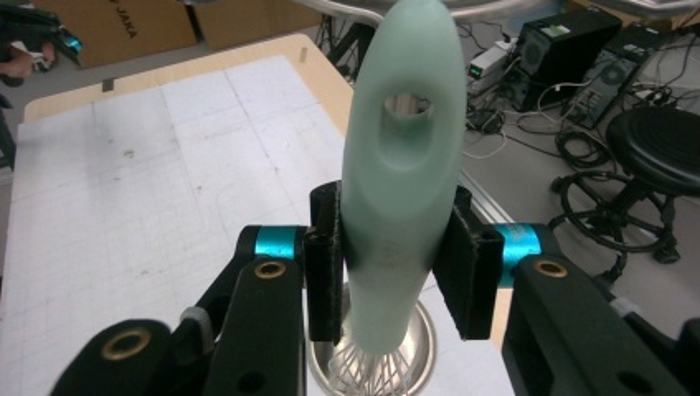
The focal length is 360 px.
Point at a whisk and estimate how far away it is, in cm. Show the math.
Location: (402, 146)
Opposite edges: (340, 191), (451, 203)
Size in pixels = √((451 − 340)² + (203 − 191)²) = 112 px
Real size ≈ 2.5 cm
Depth = focal length × real size / size in pixels = 360 × 2.5 / 112 = 8.0 cm
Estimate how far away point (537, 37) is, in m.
1.43
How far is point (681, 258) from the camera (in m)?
1.21
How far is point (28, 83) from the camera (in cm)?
180.9
